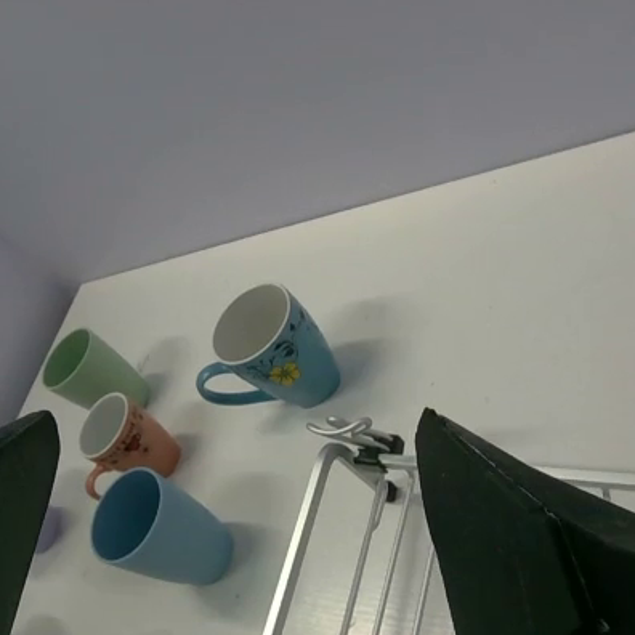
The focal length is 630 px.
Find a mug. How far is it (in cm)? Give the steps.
Position in the image: (121, 436)
Edge pixels: (84, 453), (161, 426)
Size in the image = sqrt((161 - 84)**2 + (453 - 426)**2) = 82 px
Real size ~ 7.8 cm
Depth = focal length * real size / size in the image = 630 * 7.8 / 82 = 59.9 cm
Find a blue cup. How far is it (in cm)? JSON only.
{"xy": [153, 529], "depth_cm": 46.1}
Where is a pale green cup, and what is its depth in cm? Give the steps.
Position in the image: (85, 369)
Edge pixels: (76, 402), (119, 354)
Size in the image = sqrt((119 - 76)**2 + (402 - 354)**2) = 64 px
Real size ~ 6.9 cm
Depth = focal length * real size / size in the image = 630 * 6.9 / 64 = 67.9 cm
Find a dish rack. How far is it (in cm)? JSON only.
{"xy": [409, 605], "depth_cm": 42.5}
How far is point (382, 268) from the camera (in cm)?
61.5
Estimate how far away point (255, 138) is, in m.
0.651
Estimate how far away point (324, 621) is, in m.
0.456
